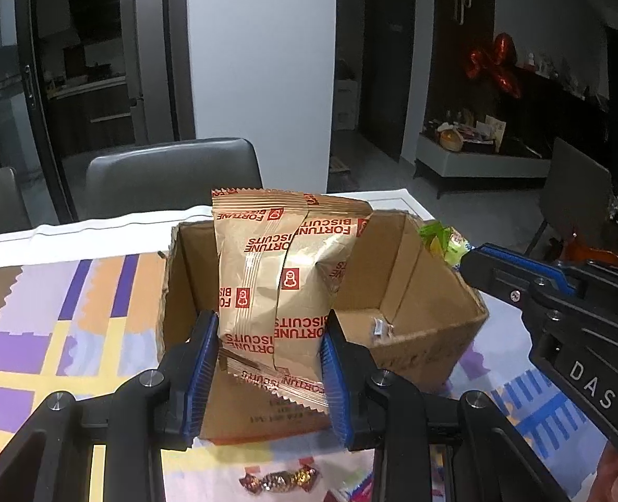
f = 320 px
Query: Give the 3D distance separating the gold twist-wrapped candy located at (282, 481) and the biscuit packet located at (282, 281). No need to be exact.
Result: about 22 cm
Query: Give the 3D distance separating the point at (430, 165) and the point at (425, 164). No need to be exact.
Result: about 17 cm
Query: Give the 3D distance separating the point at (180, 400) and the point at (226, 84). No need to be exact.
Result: about 127 cm
